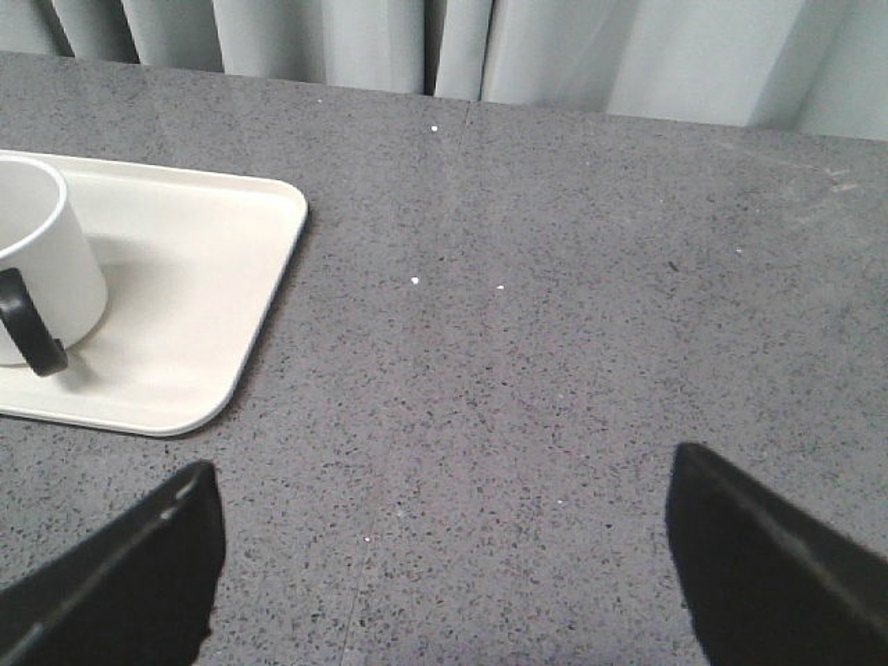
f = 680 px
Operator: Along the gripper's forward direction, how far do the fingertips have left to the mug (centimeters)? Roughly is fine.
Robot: 26 centimeters
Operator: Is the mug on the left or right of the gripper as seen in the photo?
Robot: Left
